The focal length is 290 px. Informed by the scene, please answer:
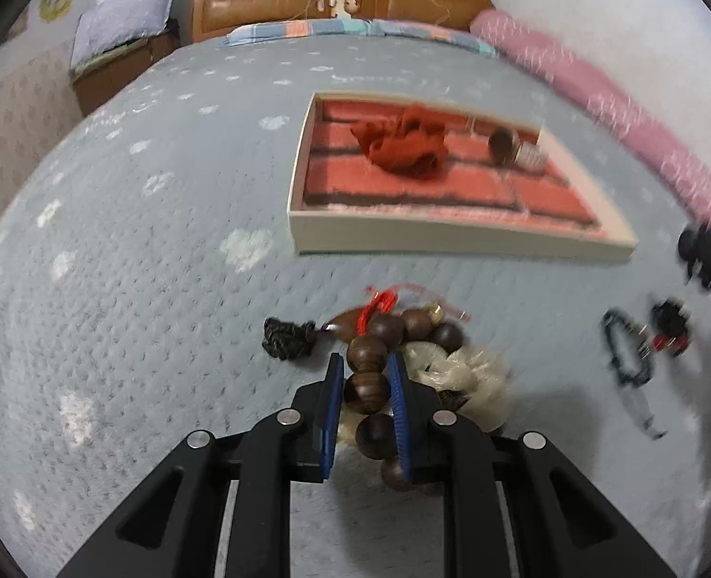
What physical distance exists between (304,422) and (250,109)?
1.397 feet

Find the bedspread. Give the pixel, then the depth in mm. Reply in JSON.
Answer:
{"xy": [126, 319], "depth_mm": 155}

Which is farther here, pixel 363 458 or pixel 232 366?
pixel 232 366

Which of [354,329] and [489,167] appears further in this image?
[489,167]

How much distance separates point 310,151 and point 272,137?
2.56 inches

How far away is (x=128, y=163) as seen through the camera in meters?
0.268

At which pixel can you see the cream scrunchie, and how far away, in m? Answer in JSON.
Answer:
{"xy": [456, 372], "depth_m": 0.124}

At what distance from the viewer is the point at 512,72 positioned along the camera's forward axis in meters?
0.772

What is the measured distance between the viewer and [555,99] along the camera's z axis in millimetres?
621

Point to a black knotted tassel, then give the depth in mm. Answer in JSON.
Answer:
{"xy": [286, 336], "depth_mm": 139}

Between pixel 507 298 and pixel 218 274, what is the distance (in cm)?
19.6

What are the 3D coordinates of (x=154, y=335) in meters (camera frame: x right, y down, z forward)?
(-0.126, 0.029, 0.152)

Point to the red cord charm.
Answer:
(380, 302)

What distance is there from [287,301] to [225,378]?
59 millimetres

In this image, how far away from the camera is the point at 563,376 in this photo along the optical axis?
0.152 metres

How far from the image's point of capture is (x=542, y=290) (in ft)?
0.626

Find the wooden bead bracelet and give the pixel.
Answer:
[371,366]

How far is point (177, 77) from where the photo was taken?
543 mm

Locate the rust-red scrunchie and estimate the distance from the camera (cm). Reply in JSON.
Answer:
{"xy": [404, 147], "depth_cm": 22.4}

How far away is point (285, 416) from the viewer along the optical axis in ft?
0.250

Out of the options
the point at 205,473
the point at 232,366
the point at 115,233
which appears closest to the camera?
the point at 205,473

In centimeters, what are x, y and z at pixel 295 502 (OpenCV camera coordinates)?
(-3.0, 10.1, 11.2)

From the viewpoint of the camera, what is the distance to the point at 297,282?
0.184 metres
